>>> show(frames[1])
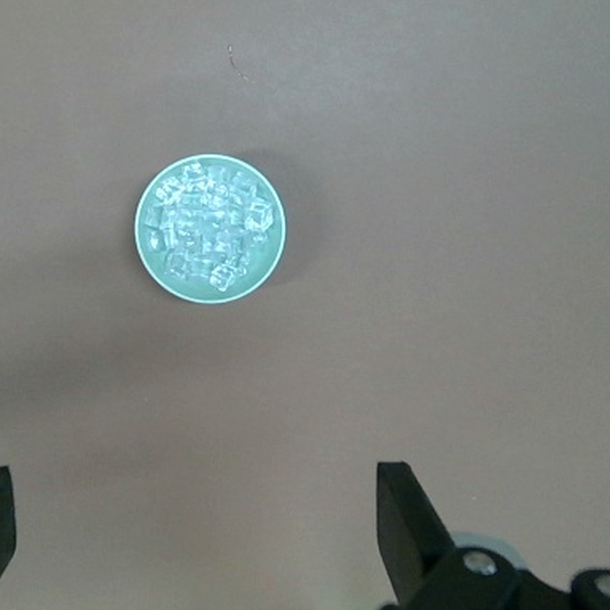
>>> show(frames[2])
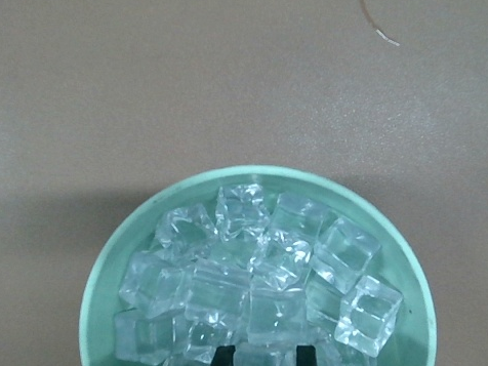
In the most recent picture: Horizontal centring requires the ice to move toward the left.
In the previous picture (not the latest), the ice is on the left.
